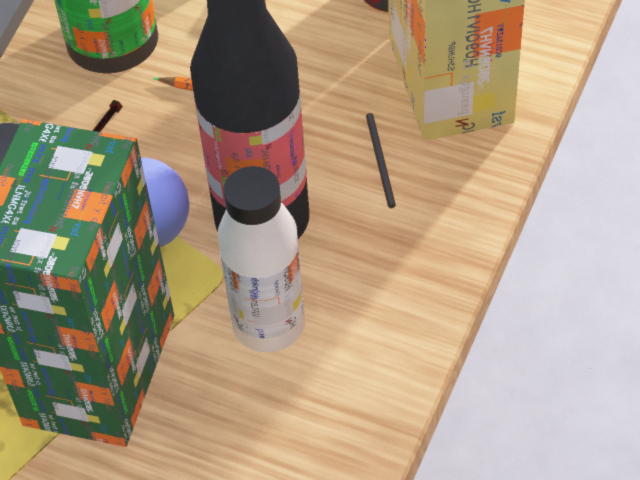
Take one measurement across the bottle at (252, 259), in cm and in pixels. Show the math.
Actual span ~ 4.2 cm
Edge pixels: (222, 262), (298, 255)
Span in the image = sqrt((298 - 222)**2 + (262 - 255)**2) = 76 px
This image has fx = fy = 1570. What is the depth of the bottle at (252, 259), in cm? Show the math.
Distance from the camera = focal length * actual span / span in the image = 1570 * 4.2 / 76 = 86.8 cm
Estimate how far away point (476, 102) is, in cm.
99.6
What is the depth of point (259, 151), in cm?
88.9
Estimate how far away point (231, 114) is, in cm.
86.3
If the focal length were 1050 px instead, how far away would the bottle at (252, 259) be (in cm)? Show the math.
Distance from the camera = focal length * actual span / span in the image = 1050 * 4.2 / 76 = 58.0 cm
